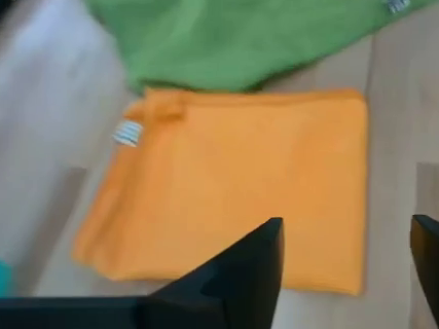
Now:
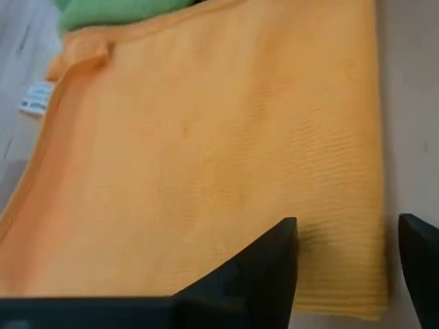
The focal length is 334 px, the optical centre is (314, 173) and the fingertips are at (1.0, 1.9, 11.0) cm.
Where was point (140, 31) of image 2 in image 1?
[209, 101]
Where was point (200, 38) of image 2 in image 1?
[257, 120]
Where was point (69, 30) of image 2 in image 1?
[148, 85]
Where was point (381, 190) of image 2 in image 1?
[362, 235]
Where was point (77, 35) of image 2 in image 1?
[159, 92]
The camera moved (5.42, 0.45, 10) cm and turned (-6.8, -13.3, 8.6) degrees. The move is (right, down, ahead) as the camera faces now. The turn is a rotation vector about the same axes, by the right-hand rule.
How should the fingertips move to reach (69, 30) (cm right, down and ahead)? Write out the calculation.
In image 1: (148, 85)
Lens distortion: small
Without the rotation = (148, 85) rotated by (6.8, 13.3, -8.6) degrees = (219, 70)
Disparity in x = 219 - 69 = 150 px
Pixels from centre = 219 - 314 = -95 px
Depth = (focal length * move right - pixels from centre * move ahead) / disparity = (334 * 5.42 - (-95) * 10) / 150 = (1810.28 - (-950)) / 150 = 2760.28 / 150 = 18.4 cm
Right of the camera ≈ -13.7 cm
Down from the camera ≈ -8.0 cm
From the fingertips = (right, down, depth) - fingertips = (-13.7, -8.0, 18.4) - (1.0, 1.9, 11.0) = (-14.7, -9.9, 7.4) cm
Is that point where the fingertips would close? no
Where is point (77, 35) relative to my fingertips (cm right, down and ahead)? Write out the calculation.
In image 1: (159, 92)
Lens distortion: small
Without the rotation = (159, 92) rotated by (6.8, 13.3, -8.6) degrees = (230, 75)
Disparity in x = 230 - 77 = 153 px
Pixels from centre = 230 - 314 = -84 px
Depth = (focal length * move right - pixels from centre * move ahead) / disparity = (334 * 5.42 - (-84) * 10) / 153 = (1810.28 - (-840)) / 153 = 2650.28 / 153 = 17.3 cm
Right of the camera ≈ -12.4 cm
Down from the camera ≈ -7.3 cm
From the fingertips = (right, down, depth) - fingertips = (-12.4, -7.3, 17.3) - (1.0, 1.9, 11.0) = (-13.4, -9.2, 6.3) cm
Is that point where the fingertips would close? no
